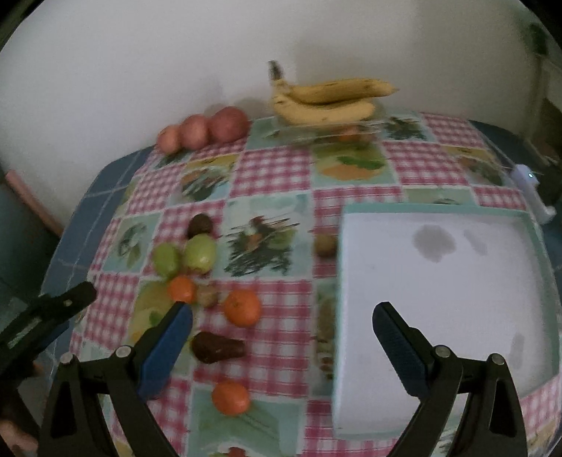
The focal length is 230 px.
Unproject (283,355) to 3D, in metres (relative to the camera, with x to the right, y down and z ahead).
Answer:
(0.002, 0.124, 0.198)

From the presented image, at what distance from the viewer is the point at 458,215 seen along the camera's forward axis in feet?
0.72

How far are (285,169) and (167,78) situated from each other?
0.39 metres

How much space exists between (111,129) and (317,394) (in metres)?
0.80

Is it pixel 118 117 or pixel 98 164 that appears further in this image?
pixel 98 164

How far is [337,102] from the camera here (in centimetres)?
33.4

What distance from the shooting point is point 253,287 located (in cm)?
24.7

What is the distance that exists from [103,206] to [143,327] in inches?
15.06

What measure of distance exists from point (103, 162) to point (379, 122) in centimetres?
83.8

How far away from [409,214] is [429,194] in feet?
0.20

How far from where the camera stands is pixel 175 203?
360 mm

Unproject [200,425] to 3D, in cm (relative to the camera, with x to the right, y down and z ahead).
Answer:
(-8.5, 20.5, 15.9)

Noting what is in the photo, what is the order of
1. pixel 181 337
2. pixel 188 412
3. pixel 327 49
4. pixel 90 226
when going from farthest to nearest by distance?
pixel 90 226
pixel 327 49
pixel 188 412
pixel 181 337

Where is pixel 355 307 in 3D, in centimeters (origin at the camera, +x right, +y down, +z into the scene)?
(7.4, 7.8, 20.8)

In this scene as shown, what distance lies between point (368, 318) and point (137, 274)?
12.64 inches

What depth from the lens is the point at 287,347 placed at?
0.663ft

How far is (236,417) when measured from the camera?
0.16m

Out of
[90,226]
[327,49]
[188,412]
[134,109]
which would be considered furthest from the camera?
[134,109]

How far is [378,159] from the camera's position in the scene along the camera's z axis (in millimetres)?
319

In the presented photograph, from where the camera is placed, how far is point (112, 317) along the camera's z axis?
0.842 feet

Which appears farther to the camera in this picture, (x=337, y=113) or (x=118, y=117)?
(x=118, y=117)

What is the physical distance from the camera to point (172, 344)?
0.252 feet
